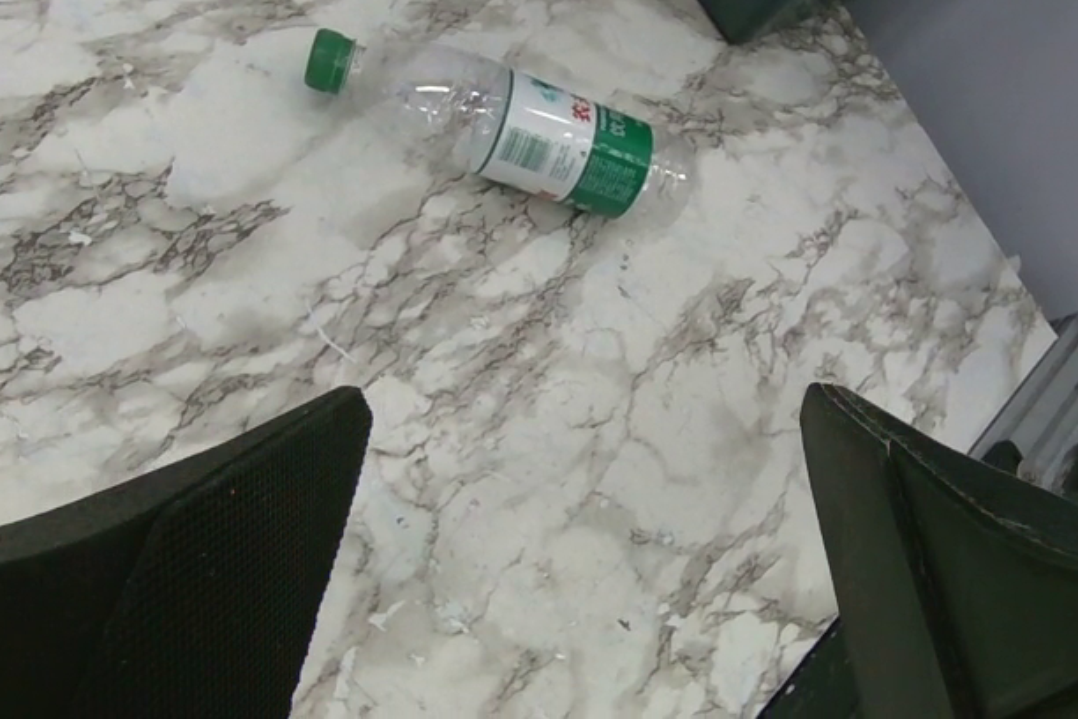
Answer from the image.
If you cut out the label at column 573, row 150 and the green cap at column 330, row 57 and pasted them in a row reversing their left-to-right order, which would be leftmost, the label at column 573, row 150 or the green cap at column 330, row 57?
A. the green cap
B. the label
B
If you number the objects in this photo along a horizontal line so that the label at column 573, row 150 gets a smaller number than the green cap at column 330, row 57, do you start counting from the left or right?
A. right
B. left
A
